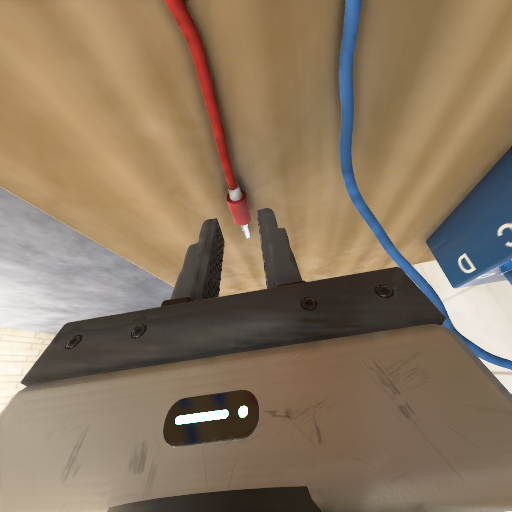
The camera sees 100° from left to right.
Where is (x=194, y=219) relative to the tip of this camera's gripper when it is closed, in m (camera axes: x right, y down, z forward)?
(-0.045, -0.013, 0.046)

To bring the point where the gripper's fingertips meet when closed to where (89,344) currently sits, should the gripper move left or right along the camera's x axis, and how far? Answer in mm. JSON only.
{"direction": "left", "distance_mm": 38}

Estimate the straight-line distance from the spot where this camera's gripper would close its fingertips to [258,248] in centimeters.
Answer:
10.6

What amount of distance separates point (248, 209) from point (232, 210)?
14 millimetres

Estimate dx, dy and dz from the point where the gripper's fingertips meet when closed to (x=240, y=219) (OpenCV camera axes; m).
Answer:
(-0.002, -0.010, 0.029)

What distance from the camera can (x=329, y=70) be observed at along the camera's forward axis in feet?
0.358

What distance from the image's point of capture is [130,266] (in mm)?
1828

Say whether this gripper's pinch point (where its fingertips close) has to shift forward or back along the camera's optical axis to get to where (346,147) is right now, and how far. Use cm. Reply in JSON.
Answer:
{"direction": "back", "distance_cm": 3.2}

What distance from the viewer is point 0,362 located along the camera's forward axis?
8.974 feet

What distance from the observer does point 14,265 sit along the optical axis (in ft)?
5.284

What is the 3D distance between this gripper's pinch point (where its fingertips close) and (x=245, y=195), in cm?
3.0

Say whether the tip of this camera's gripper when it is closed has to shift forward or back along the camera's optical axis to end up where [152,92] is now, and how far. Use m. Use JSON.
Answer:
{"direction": "back", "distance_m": 0.043}

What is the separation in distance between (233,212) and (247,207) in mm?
12

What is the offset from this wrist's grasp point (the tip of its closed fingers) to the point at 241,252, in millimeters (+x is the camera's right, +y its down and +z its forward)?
(-6, 17, 108)

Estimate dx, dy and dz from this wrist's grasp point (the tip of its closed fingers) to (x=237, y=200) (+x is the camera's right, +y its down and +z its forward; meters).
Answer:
(-0.003, -0.022, 0.013)

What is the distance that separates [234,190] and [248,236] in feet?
0.206

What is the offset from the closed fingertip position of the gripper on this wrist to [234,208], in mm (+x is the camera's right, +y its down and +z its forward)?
(-6, -16, 17)

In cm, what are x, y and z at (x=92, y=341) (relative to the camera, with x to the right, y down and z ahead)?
(-4.9, 2.5, 6.3)

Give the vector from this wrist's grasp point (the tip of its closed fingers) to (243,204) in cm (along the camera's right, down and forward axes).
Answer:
(0.1, -1.9, 1.5)

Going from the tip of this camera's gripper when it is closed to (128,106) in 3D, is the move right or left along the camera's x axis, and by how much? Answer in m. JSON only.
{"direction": "left", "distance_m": 0.056}
